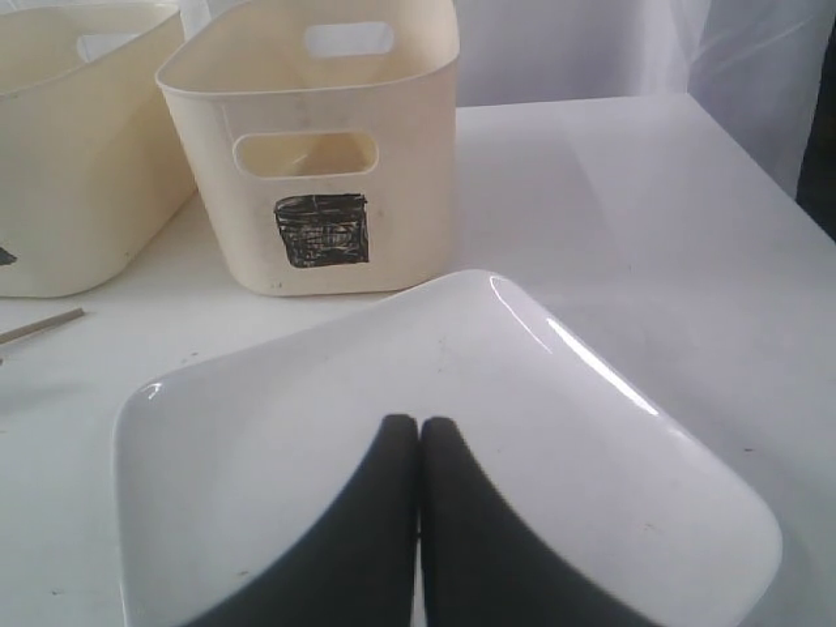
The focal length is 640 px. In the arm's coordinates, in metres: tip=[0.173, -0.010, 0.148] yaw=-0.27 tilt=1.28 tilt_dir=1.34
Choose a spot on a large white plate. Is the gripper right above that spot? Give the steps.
Large white plate: pixel (549, 451)
Spot straight below the gripper: below the picture
Offset right in the picture ≈ 0.051 m
Offset up in the picture ≈ 0.123 m
Picture right, in the arm's axes = (cos(yaw), sin(yaw)) = (cos(-0.27), sin(-0.27)) = (0.964, -0.267)
Picture up, in the arm's axes = (-sin(yaw), cos(yaw)) = (0.267, 0.964)
Move = offset right · picture right + offset up · picture up = 0.051 · (0.964, -0.267) + 0.123 · (0.267, 0.964) = (0.082, 0.105) m
Goal = tip + move = (0.173, -0.010) + (0.082, 0.105) = (0.255, 0.095) m
Distance to move = √(0.082² + 0.105²) = 0.133 m
Lined up (within 0.02 m)? 0.133 ≥ 0.02, so no
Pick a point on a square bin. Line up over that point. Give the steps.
Square bin: pixel (320, 229)
Spot straight below the gripper: below the picture
Offset right in the picture ≈ -0.065 m
Offset up in the picture ≈ 0.245 m
Picture right, in the arm's axes = (cos(yaw), sin(yaw)) = (cos(-0.27), sin(-0.27)) = (0.964, -0.267)
Picture up, in the arm's axes = (-sin(yaw), cos(yaw)) = (0.267, 0.964)
Move = offset right · picture right + offset up · picture up = -0.065 · (0.964, -0.267) + 0.245 · (0.267, 0.964) = (0.003, 0.254) m
Goal = tip + move = (0.173, -0.010) + (0.003, 0.254) = (0.176, 0.244) m
Distance to move = √(0.003² + 0.254²) = 0.254 m
Lined up to begin with (within 0.02 m)? 0.254 ≥ 0.02, so no
